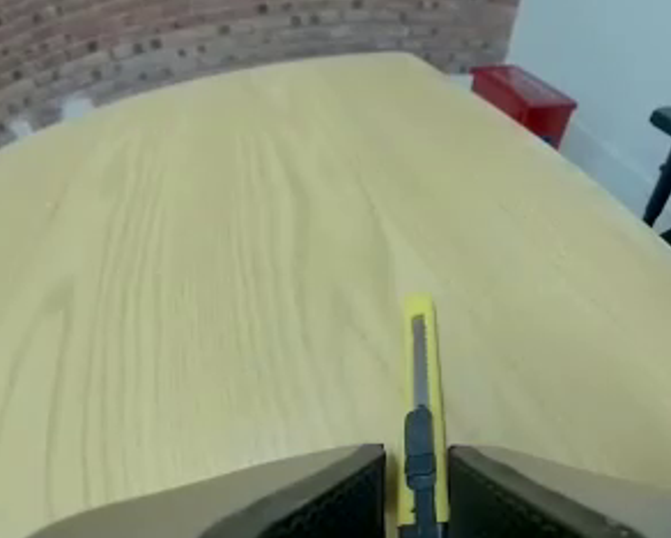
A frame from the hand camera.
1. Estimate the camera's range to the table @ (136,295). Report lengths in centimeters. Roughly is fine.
17
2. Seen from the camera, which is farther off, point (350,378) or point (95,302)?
point (95,302)
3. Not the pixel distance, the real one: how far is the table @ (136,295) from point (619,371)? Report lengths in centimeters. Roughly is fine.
24
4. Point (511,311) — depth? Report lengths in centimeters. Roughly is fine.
14
